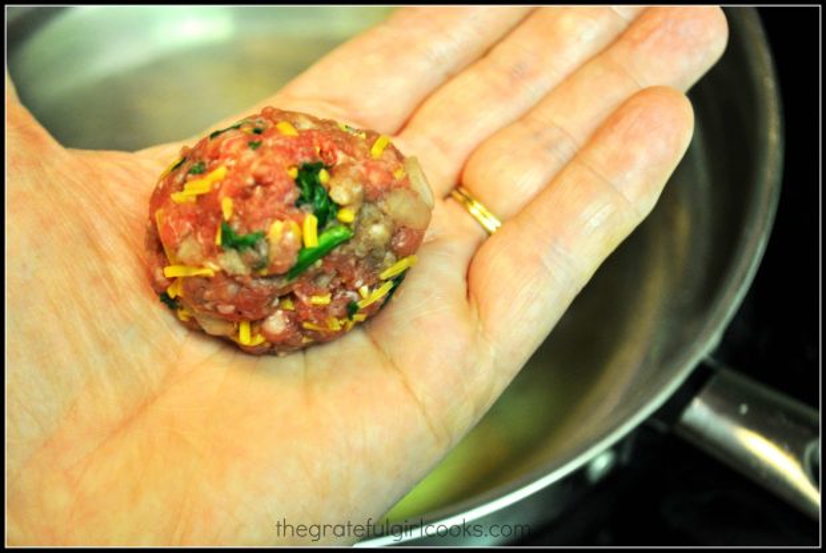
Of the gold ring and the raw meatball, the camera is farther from the gold ring.
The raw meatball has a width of 50mm.
